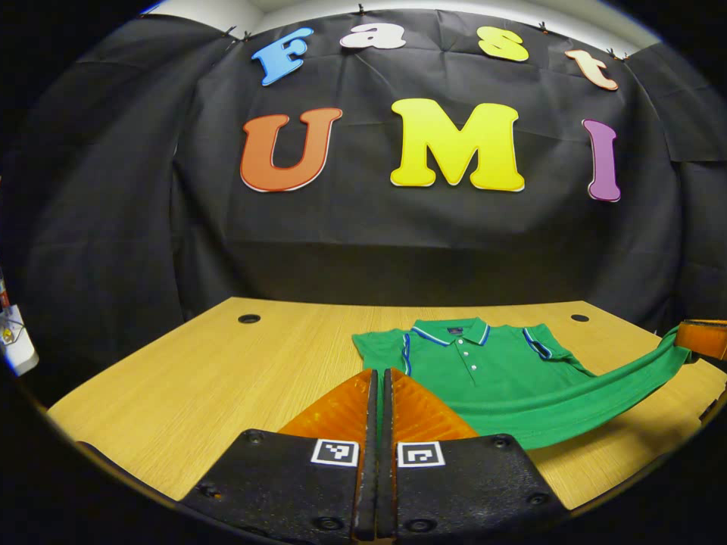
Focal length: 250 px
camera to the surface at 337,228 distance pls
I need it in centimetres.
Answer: 64.2 cm
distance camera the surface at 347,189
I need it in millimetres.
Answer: 629 mm
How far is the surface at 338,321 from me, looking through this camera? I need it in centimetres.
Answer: 57.0 cm
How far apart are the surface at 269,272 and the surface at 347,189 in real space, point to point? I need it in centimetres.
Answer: 35.4 cm
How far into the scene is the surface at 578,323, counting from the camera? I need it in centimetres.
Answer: 42.4 cm
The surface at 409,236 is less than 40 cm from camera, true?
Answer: no
